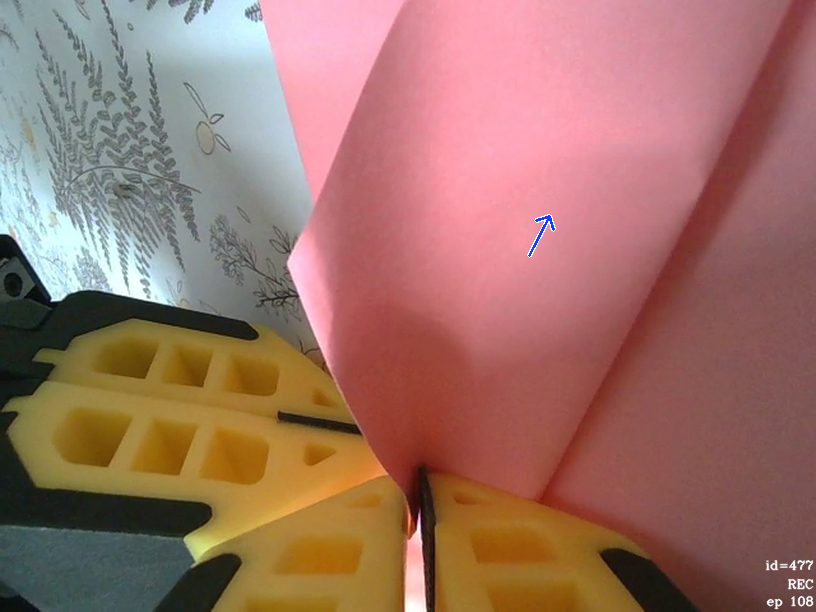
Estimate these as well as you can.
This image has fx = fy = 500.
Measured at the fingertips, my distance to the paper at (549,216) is 6 cm.
